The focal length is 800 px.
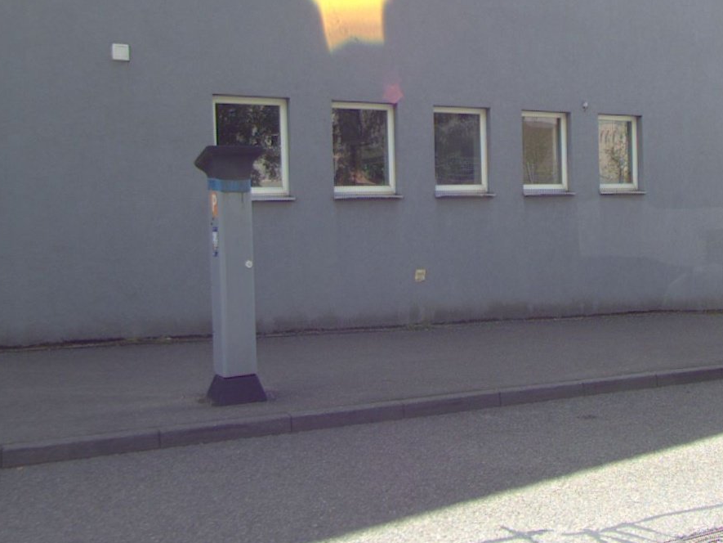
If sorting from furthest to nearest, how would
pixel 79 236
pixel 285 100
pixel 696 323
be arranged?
pixel 696 323 > pixel 285 100 > pixel 79 236

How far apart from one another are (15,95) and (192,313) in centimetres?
305

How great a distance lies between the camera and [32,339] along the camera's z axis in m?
8.57

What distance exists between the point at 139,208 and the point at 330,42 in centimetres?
323

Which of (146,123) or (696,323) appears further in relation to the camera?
(696,323)

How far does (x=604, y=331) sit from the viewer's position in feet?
33.2

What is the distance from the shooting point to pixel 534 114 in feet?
45.1

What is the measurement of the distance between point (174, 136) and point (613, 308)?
7.12m

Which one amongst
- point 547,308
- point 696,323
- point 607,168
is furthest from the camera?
point 607,168

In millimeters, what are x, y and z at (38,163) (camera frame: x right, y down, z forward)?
(-3519, -1140, 8939)

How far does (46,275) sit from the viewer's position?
902 cm

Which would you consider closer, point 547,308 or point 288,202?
point 288,202

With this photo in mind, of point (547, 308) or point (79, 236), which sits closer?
point (79, 236)

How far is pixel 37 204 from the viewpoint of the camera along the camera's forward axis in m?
8.96

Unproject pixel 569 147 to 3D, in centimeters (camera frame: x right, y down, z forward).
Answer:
(330, -189, 1253)

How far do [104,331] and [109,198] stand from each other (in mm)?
1444

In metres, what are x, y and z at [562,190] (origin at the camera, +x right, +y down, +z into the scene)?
(3.17, -1.23, 12.49)

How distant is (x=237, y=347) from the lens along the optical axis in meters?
6.64

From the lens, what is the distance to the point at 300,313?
1047 centimetres

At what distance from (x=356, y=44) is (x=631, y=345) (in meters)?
5.12

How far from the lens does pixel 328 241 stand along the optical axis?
420 inches

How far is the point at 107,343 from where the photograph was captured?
27.9 feet

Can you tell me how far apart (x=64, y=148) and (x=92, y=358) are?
8.36 feet
